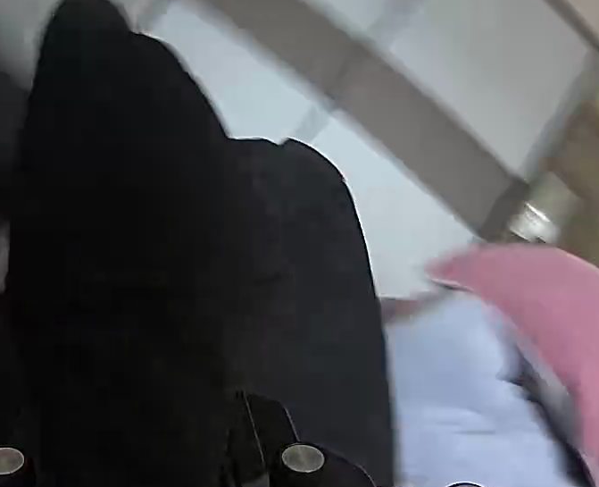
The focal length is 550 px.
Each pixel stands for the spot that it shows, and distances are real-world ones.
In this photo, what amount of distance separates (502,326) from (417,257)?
1721 millimetres

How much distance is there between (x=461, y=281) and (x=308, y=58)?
1704 millimetres

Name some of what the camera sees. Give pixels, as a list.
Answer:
- unfolded black garment (153,212)

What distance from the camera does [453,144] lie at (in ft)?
7.492

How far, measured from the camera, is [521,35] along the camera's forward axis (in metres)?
2.220

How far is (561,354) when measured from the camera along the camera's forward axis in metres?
0.623

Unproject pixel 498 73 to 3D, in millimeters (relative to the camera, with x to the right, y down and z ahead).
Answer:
(902, -703, 2243)

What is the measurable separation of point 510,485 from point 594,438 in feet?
0.397

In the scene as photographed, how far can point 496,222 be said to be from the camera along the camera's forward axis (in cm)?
236.6

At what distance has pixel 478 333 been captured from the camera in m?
0.624

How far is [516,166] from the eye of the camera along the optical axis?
2.326 m

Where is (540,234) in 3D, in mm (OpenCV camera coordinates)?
(1491, -34, 3175)

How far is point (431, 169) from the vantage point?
7.533 feet

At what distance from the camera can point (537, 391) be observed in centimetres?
63.8
